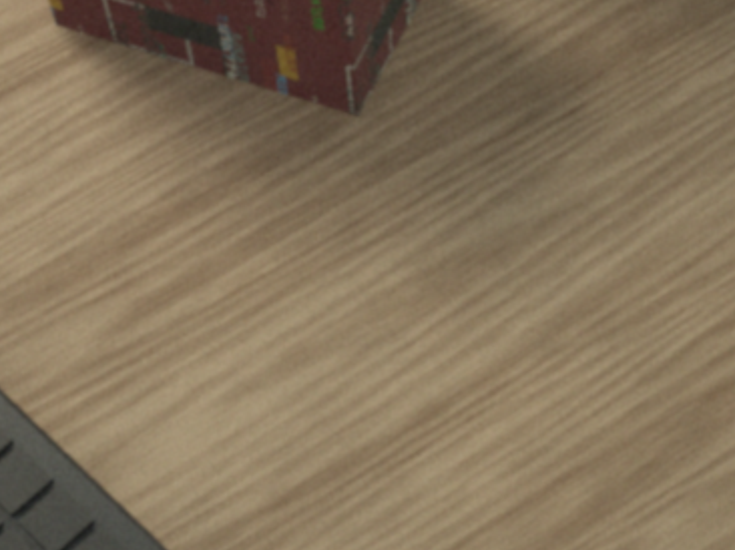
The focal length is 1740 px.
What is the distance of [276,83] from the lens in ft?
1.97

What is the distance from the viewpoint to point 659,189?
57.2 cm

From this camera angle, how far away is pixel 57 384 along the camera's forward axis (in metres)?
0.55

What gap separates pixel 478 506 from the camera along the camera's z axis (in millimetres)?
514
